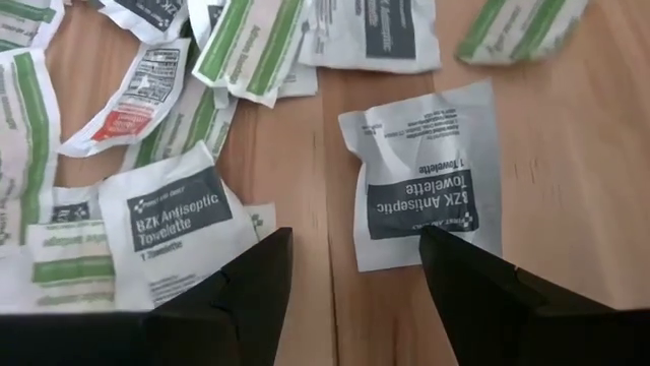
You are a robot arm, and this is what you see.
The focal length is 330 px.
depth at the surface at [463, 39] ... 0.132 meters
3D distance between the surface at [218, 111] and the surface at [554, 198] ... 0.131 meters
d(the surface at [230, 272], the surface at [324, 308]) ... 0.051 meters
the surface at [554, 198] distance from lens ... 0.111 meters
